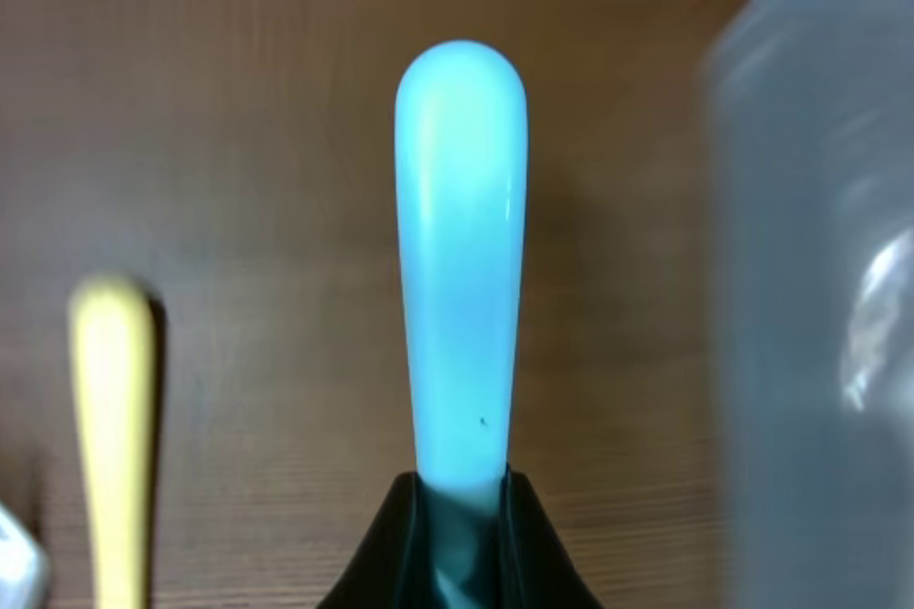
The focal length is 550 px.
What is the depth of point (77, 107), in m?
0.17
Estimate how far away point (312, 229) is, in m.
0.17
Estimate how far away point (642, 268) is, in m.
0.18
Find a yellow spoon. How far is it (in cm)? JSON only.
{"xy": [110, 307], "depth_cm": 16.2}
